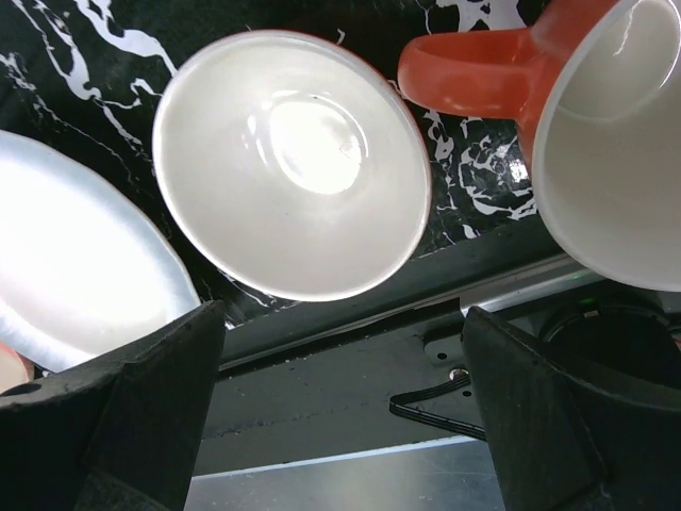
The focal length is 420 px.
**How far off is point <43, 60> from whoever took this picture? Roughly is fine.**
0.22 meters

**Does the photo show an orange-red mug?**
Yes

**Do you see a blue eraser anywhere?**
No

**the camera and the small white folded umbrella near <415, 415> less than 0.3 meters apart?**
No small white folded umbrella in view

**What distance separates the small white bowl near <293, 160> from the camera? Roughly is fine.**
0.21 meters

